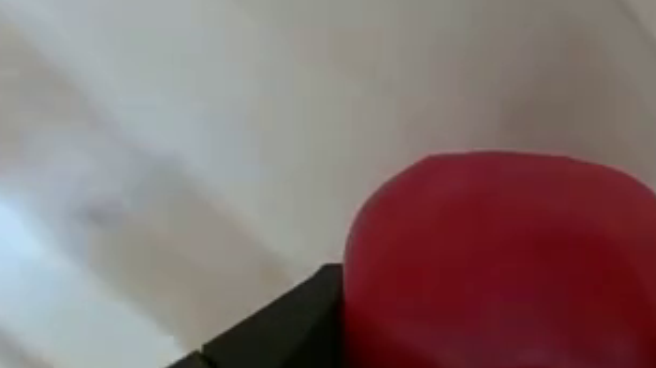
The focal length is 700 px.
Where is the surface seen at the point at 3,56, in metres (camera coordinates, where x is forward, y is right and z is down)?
(0.153, -0.063, -0.026)

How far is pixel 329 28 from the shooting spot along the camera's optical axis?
0.132m

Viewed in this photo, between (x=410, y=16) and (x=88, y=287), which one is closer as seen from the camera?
(x=410, y=16)

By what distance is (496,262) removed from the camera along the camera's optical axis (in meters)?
0.082

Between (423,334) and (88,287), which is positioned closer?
(423,334)

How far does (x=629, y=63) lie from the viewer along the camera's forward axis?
0.391 ft

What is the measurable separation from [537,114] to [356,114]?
35 mm

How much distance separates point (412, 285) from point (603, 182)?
29 mm

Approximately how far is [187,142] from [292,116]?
2.4 centimetres

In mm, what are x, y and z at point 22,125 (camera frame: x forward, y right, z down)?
(161, -62, -12)

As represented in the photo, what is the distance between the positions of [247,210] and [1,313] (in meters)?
0.076

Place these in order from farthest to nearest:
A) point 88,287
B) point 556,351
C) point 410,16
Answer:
point 88,287 > point 410,16 > point 556,351

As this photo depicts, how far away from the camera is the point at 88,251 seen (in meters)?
0.174

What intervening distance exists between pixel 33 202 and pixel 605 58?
0.128 m

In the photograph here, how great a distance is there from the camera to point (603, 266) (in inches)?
3.12

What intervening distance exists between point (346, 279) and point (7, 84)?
0.318 ft

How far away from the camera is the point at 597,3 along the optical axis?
116 mm

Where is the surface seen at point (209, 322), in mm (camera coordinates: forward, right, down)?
(176, -27, 33)

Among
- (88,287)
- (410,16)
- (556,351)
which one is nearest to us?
(556,351)

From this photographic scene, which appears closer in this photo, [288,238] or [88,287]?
[288,238]

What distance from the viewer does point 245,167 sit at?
152 millimetres

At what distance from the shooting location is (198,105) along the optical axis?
0.147 m

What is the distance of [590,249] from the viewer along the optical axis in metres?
0.080
